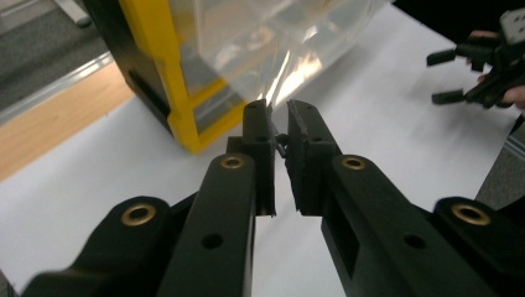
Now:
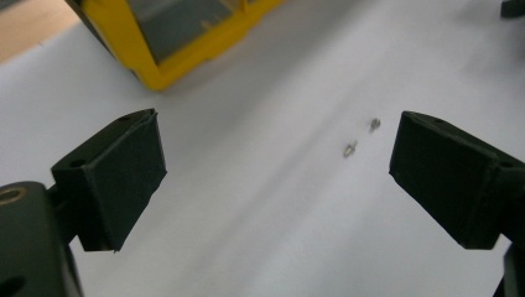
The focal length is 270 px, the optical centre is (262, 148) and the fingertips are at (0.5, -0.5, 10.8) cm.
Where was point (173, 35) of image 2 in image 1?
[210, 113]
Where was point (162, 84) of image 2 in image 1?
[199, 149]
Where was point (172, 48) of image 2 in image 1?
[208, 123]
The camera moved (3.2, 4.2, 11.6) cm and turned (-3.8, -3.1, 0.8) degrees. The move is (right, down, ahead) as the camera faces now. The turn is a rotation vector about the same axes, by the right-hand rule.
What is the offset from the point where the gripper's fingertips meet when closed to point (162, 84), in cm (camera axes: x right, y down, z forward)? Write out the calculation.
Same point in image 1: (199, 149)
Lens distortion: small
With the camera's turn undone = (199, 149) rotated by (3.8, 3.1, -0.8) degrees = (214, 132)
Parallax in x = 214 - 162 = 52 px
Pixels from centre = 214 - 262 = -48 px
Depth = (focal length * move right - pixels from centre * move ahead) / parallax = (270 * 3.2 - (-48) * 11.6) / 52 = (864 - (-556.8)) / 52 = 1420.8 / 52 = 27.3 cm
Right of the camera = (x - centre x) * depth / focal length = (162 - 262) * 27.3 / 270 = -10.1 cm
Down from the camera = (y - centre y) * depth / focal length = (84 - 148) * 27.3 / 270 = -6.5 cm
Offset = (right, down, depth) - fingertips = (-10.1, -6.5, 27.3) - (0.5, -0.5, 10.8) = (-10.6, -6.0, 16.5) cm
Would closing now pinch that exact spot? no
